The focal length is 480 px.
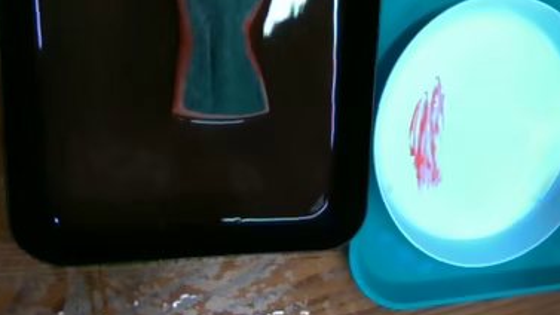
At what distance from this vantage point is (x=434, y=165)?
0.334 metres

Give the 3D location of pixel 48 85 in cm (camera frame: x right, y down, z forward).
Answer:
(-12.2, -3.8, 26.9)

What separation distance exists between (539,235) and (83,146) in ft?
1.083

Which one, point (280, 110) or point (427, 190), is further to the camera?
point (427, 190)

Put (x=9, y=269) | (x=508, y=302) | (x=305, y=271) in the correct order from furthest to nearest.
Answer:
1. (x=508, y=302)
2. (x=305, y=271)
3. (x=9, y=269)

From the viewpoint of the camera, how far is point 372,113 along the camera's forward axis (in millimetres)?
299

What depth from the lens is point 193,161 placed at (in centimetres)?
29.3

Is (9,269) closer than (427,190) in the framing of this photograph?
Yes

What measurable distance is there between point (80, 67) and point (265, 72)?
3.95 inches

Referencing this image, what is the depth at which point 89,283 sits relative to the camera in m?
0.293

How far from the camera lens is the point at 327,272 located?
0.331 m

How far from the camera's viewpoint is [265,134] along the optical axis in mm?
300

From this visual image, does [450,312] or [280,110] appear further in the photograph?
[450,312]

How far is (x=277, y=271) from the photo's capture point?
32.1cm

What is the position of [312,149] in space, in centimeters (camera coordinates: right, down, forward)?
(2.2, -0.5, 30.9)

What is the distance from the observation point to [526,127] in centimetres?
34.7

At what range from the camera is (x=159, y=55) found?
28.0 cm

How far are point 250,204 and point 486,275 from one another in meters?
0.198

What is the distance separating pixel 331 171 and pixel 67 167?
156 millimetres

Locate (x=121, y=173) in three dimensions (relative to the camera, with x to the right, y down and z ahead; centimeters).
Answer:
(-9.0, 0.9, 28.5)

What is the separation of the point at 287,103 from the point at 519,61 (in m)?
0.174

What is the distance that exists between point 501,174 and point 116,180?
0.267m

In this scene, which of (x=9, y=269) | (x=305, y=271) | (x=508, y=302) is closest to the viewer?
(x=9, y=269)
